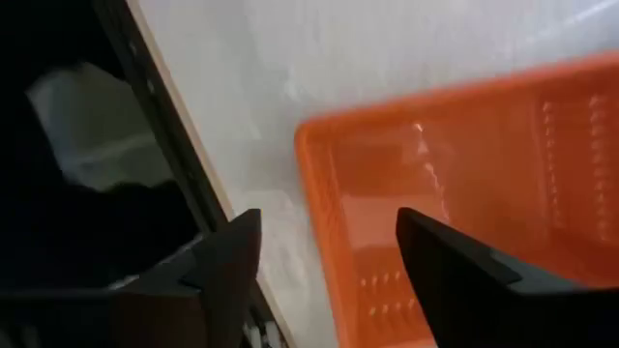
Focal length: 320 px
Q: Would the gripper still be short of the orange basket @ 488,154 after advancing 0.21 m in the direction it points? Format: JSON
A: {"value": false}
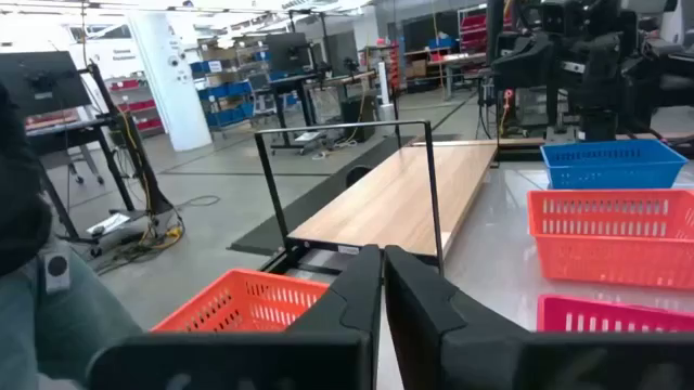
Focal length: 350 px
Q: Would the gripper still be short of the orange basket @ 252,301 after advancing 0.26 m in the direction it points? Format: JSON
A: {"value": false}
